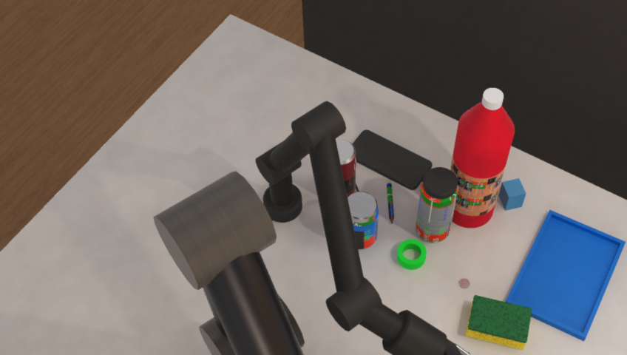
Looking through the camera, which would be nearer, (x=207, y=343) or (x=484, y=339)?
(x=207, y=343)

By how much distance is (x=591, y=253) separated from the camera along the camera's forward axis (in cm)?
148.3

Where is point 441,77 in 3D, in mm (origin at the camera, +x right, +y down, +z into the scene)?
(302, -236, 2035)

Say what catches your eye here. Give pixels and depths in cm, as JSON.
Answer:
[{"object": "jar", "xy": [436, 204], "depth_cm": 140.1}, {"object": "pen", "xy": [390, 202], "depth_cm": 154.6}]

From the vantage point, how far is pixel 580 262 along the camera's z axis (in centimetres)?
147.3

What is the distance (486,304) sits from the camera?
140.2cm

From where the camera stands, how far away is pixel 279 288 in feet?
4.811

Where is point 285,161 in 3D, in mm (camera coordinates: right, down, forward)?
(-43, -25, 1352)

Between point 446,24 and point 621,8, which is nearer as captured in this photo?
point 621,8

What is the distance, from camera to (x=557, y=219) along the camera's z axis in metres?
1.521

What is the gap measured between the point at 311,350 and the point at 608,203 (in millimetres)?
596

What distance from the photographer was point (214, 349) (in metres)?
1.238

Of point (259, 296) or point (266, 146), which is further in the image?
point (266, 146)

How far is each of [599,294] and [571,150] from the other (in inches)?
23.75

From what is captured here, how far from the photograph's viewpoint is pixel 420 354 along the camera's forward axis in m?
1.168

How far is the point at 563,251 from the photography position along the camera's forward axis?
1.486 metres

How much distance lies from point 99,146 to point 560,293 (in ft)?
5.806

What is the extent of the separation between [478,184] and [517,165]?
0.715ft
